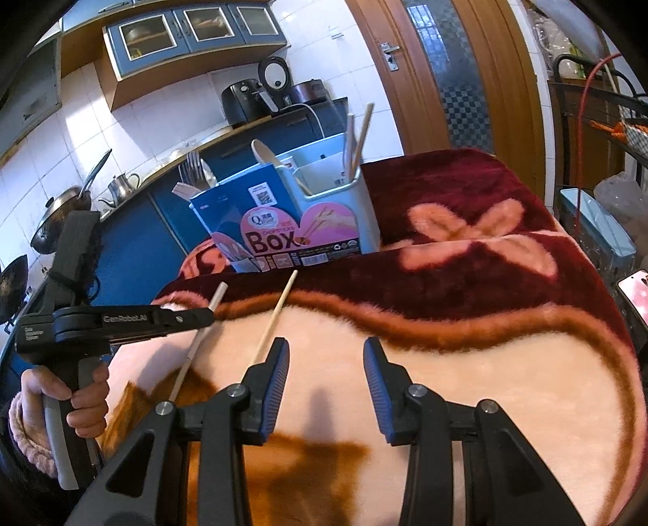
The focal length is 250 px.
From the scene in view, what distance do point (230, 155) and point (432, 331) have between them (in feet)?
2.97

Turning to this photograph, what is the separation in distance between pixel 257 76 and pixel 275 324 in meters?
1.82

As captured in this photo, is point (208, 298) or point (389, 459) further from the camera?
point (208, 298)

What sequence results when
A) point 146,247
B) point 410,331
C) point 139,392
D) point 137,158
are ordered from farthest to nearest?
point 137,158, point 146,247, point 139,392, point 410,331

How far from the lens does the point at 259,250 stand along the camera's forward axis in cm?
25.2

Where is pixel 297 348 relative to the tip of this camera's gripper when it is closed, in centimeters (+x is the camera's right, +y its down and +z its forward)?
(-2.1, 1.3, 4.6)

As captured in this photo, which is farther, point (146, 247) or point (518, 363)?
point (146, 247)

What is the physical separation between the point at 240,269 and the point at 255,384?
0.775 ft

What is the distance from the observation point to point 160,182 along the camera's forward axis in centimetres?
60.6

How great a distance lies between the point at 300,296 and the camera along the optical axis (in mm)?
220

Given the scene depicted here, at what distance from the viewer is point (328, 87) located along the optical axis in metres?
1.21

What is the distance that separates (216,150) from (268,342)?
0.82m

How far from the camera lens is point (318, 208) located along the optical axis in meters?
0.21

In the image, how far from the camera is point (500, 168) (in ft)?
0.89

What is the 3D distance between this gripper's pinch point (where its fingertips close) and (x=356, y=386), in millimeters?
33

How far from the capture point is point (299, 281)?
0.782ft

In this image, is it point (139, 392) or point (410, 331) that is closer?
point (410, 331)

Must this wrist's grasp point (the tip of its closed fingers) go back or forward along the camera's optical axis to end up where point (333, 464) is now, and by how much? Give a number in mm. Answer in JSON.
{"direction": "back", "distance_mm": 25}

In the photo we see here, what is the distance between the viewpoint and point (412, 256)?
0.20 m

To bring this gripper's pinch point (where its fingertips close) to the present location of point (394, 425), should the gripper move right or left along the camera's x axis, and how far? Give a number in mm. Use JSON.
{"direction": "right", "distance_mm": 21}

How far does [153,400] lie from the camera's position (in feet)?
0.59

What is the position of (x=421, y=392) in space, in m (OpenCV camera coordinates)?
(0.033, 0.038, 0.074)

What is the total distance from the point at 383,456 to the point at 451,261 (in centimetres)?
15.3

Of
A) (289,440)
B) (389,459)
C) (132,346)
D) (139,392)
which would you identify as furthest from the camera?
(132,346)

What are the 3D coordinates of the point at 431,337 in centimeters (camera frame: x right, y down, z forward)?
(6.7, 3.5, 14.3)

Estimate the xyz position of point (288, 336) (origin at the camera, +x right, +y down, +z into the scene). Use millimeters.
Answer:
(-28, 43, 188)

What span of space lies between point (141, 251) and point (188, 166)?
52.6 centimetres
